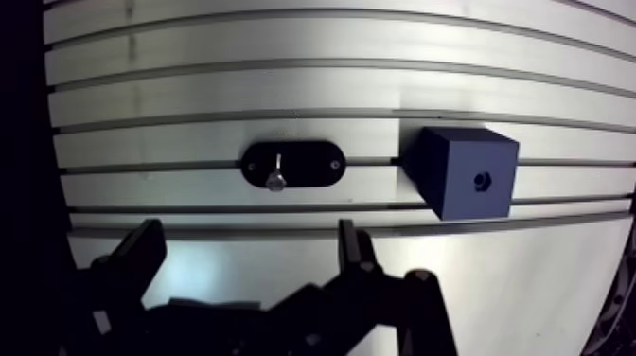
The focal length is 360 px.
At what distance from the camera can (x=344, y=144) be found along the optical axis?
0.363 meters

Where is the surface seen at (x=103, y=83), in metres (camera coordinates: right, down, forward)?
(-0.229, -0.113, 0.335)

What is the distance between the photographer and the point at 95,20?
1.007 feet

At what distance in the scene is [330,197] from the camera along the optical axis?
14.97 inches

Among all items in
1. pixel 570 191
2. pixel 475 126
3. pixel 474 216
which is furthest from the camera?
pixel 570 191

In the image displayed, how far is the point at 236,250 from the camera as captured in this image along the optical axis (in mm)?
385

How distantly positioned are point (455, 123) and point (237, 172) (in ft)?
0.769

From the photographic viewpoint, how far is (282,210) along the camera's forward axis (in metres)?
0.387

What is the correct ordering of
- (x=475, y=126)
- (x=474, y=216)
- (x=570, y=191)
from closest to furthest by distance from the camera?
(x=474, y=216) < (x=475, y=126) < (x=570, y=191)

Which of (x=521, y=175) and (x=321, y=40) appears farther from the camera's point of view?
(x=521, y=175)

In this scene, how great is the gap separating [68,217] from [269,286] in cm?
26.9

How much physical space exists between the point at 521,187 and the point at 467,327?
202 mm

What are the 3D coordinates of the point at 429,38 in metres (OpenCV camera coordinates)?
(0.115, -0.149, 0.328)

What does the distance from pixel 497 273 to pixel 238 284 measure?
0.321 metres

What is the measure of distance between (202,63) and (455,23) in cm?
26.3

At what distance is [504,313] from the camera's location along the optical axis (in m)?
0.435

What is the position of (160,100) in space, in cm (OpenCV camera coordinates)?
(-15.7, -8.9, 34.1)

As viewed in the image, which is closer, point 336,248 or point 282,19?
point 282,19

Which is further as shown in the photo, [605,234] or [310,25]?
[605,234]

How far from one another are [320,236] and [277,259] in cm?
5.4

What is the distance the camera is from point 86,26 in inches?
12.14

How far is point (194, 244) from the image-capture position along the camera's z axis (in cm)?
38.1

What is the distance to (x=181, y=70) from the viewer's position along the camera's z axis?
337 millimetres
